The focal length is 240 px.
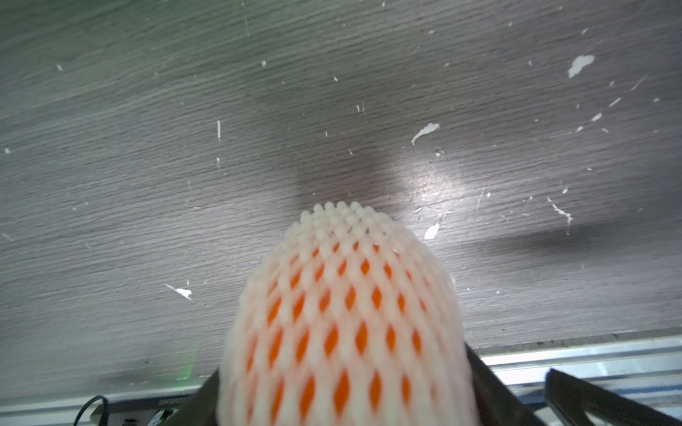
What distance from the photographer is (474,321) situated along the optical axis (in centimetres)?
18.3

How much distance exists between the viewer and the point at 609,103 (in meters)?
0.118

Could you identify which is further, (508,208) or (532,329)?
(532,329)

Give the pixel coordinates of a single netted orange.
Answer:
(343, 323)

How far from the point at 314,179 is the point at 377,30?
0.246 ft

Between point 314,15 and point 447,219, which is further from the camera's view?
point 447,219

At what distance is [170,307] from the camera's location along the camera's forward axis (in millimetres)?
189

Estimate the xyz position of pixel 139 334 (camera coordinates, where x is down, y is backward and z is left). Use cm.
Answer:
(10.4, -20.3, 17.8)

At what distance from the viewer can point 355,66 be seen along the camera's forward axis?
0.377 feet

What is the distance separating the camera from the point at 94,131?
5.21 inches

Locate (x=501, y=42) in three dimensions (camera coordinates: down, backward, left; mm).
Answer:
(-70, -109, -70)

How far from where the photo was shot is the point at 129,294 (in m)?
0.184

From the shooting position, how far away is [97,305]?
190 millimetres

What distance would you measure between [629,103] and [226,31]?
198 mm

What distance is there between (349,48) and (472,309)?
18.2 centimetres

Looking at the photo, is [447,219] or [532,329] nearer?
[447,219]

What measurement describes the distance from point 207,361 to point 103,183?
0.163 metres

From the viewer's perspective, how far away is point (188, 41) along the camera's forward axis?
11.3cm
